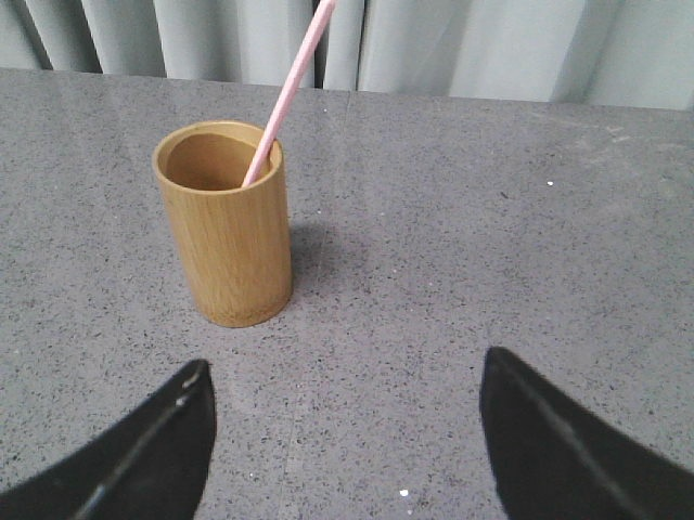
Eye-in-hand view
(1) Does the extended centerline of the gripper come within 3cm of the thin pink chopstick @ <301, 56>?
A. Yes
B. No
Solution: B
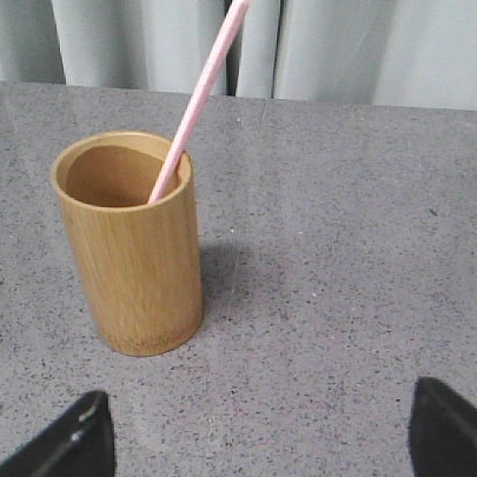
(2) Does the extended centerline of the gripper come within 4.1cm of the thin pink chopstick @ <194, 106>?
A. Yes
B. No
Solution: B
